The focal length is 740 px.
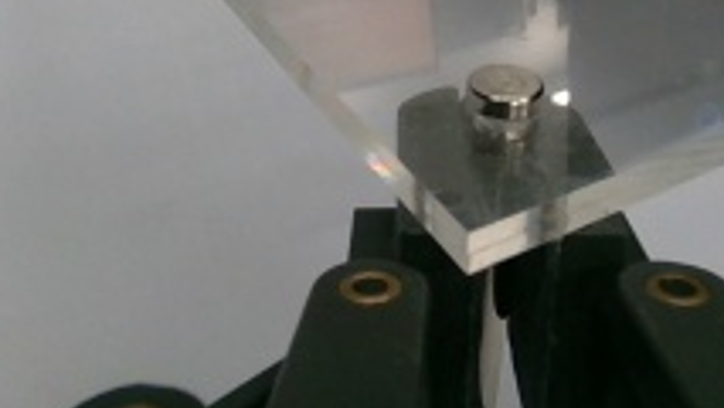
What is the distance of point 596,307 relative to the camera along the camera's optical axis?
76 millimetres

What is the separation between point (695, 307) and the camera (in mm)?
67

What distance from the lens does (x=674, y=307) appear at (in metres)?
0.067

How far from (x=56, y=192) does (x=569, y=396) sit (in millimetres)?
107

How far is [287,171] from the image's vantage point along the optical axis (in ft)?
0.506

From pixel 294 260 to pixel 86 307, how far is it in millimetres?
37

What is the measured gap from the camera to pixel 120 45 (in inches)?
6.68

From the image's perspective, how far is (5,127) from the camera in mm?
153

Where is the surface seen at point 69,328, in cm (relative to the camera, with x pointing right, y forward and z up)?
(-4.9, 13.0, -2.1)

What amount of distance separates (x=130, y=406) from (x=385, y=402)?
0.067 ft

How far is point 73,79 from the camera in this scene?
0.162 meters

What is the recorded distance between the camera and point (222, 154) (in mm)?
155

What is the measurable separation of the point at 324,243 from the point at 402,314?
0.250ft

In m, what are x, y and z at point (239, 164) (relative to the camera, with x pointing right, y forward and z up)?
(-0.025, 0.154, 0.008)

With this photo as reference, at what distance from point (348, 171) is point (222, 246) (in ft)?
0.101

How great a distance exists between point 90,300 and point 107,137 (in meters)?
0.037

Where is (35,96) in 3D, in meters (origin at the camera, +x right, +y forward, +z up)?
(-0.069, 0.158, 0.023)

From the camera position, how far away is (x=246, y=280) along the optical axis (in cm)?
13.9
